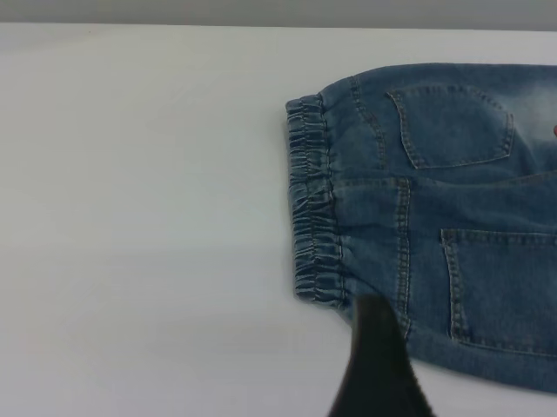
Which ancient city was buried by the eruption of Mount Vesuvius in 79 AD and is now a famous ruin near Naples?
The city was Pompeii.

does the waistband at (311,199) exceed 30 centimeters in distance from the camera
yes

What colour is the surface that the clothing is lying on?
The surface is a pale, whitish colour.

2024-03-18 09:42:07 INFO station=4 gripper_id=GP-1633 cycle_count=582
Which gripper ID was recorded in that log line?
The gripper ID recorded was GP-1633.

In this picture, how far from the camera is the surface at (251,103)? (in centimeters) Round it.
62 centimeters

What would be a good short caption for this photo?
Folded garment on a pale table

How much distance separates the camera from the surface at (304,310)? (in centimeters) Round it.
47 centimeters

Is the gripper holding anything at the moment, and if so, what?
Nothing that can be seen

